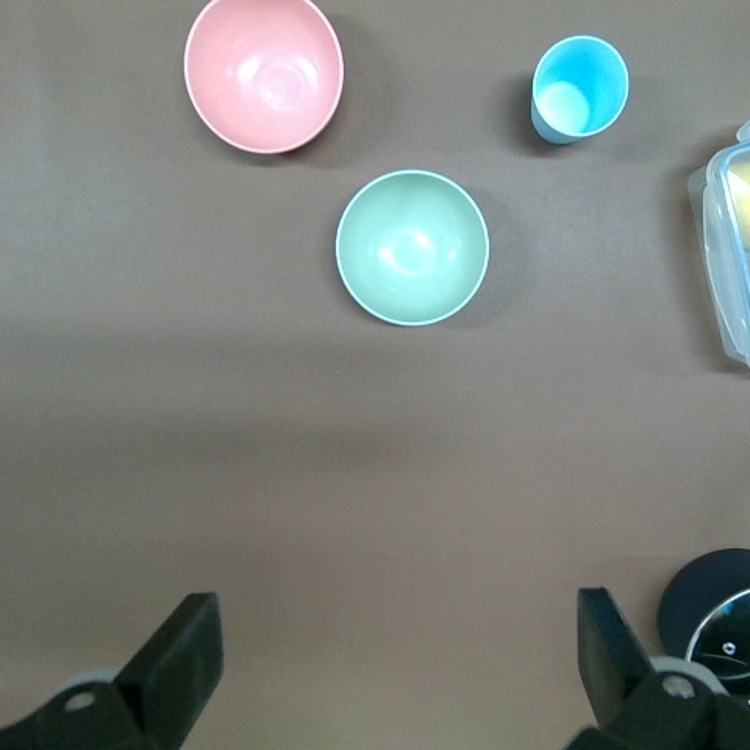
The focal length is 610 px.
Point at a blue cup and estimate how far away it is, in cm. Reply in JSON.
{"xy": [582, 77], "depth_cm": 53.7}
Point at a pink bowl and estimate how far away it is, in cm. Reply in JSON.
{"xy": [261, 58], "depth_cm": 54.6}
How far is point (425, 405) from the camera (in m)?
0.608
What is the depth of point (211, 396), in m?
0.610
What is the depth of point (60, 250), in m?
0.587
